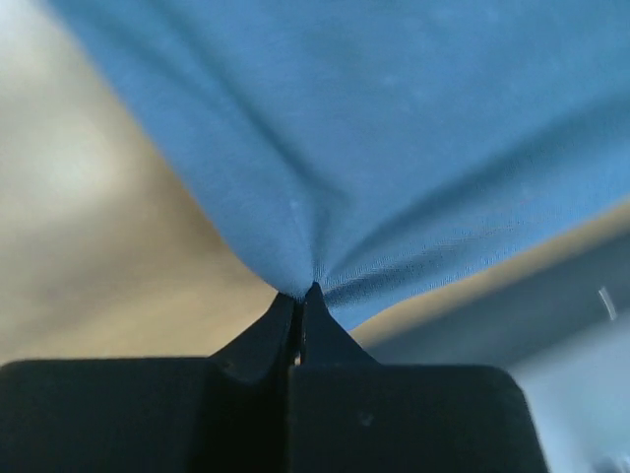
Okay, how far behind the spot at pixel 38,141 does the spot at pixel 474,78 sit (centimetres)? No need to be exact.
Answer:
3 centimeters.
How far is the spot at pixel 416,168 from me, looking through this camera (centimetres)? No need to be exact.
Answer:
16 centimeters.
If you stretched a string from the spot at pixel 242,335 straight to the spot at pixel 416,168, how long would it be (centimetres)? No need to be exact.
Answer:
11 centimeters.
If you measured from the camera, would the spot at pixel 242,335 or the spot at pixel 47,310 be closer?
Answer:
The spot at pixel 242,335.
